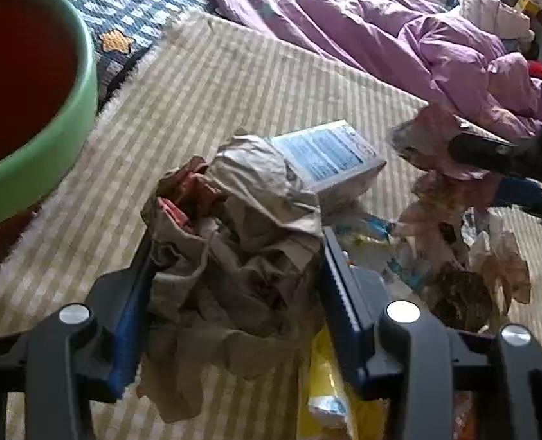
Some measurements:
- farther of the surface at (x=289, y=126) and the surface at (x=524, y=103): The surface at (x=524, y=103)
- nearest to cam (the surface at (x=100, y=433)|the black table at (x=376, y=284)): Black table not found
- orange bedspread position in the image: Not in frame
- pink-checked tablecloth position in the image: Not in view
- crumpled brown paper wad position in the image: (x=243, y=236)
